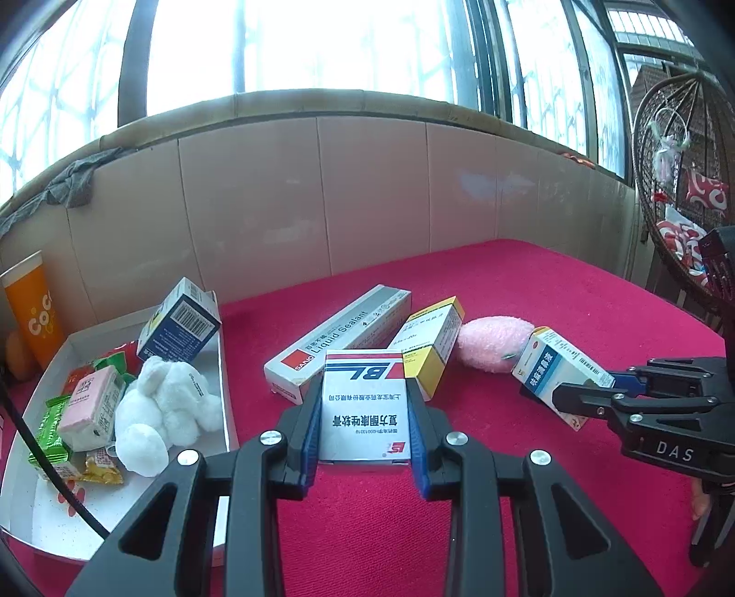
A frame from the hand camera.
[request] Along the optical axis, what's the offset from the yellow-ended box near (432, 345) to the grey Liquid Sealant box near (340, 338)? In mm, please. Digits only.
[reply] 48
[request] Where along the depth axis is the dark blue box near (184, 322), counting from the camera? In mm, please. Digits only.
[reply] 215
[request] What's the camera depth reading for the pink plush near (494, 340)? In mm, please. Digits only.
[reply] 198
